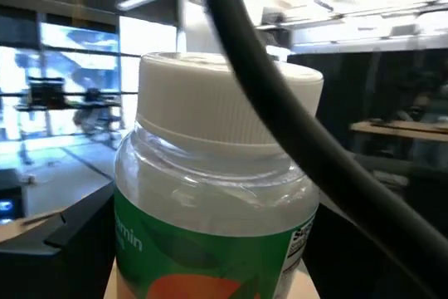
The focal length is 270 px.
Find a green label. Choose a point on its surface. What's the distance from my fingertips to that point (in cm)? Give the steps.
Where the fingertips would meet: pixel (211, 192), depth ~ 10.9 cm
Green label: pixel (179, 262), depth ~ 6.2 cm
Forward = object depth - fingertip depth = 6.2 - 10.9 = -4.7 cm
Right of the fingertips ~ -1.2 cm
Down from the fingertips ~ 0.9 cm
Straight-line distance = sqrt(forward**2 + right**2 + down**2) = sqrt((-4.7)**2 + (-1.2)**2 + 0.9**2) = 4.9 cm
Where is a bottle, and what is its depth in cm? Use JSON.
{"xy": [216, 200], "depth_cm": 5.8}
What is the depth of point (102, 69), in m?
4.721
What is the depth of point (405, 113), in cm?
278.9
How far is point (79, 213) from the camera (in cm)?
7.3
